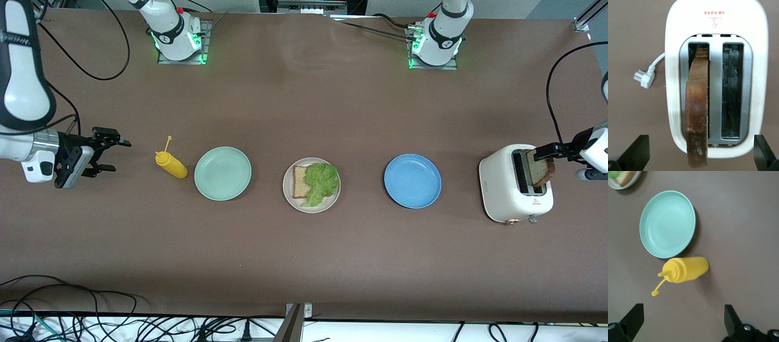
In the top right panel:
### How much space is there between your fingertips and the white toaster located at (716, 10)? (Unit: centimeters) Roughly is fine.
14 cm

